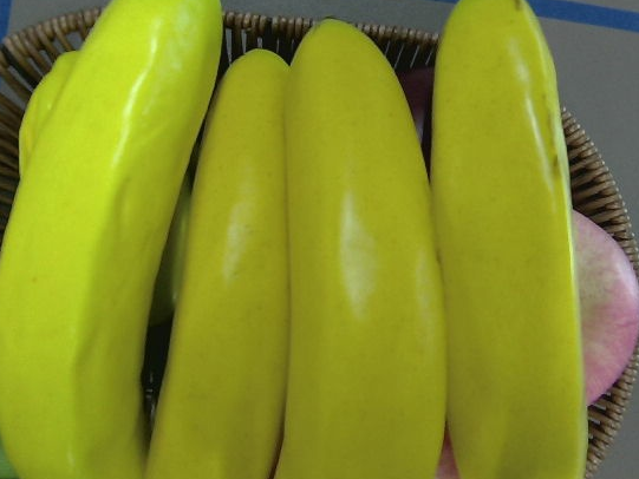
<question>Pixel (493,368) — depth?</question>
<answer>approximately 13.9 cm</answer>
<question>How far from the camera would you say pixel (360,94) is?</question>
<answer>approximately 15.1 cm</answer>
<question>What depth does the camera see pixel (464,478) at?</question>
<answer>approximately 14.9 cm</answer>
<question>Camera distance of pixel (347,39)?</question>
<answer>approximately 16.3 cm</answer>
